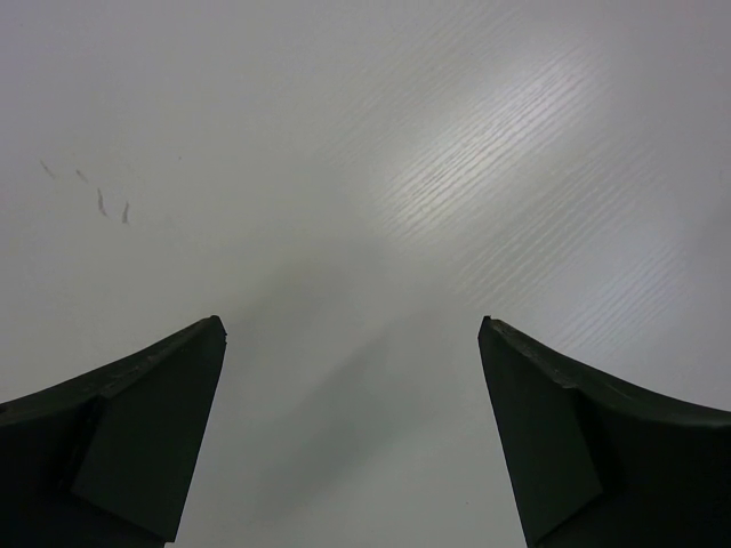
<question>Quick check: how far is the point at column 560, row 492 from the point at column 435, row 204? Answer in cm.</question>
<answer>20.6</answer>
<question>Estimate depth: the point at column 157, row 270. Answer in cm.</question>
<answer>28.2</answer>
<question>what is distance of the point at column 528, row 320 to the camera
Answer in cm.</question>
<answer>28.0</answer>
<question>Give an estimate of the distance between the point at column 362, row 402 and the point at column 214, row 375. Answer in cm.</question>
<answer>15.6</answer>
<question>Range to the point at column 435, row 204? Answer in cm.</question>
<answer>27.6</answer>
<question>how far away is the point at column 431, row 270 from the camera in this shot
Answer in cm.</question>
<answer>27.9</answer>
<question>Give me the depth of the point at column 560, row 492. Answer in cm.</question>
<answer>8.9</answer>
